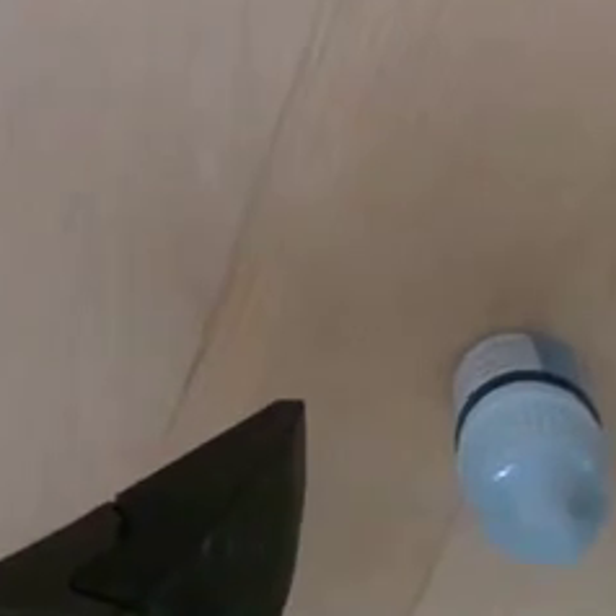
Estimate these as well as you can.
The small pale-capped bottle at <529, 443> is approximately 2 cm in width.
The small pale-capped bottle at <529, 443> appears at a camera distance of 10 cm.
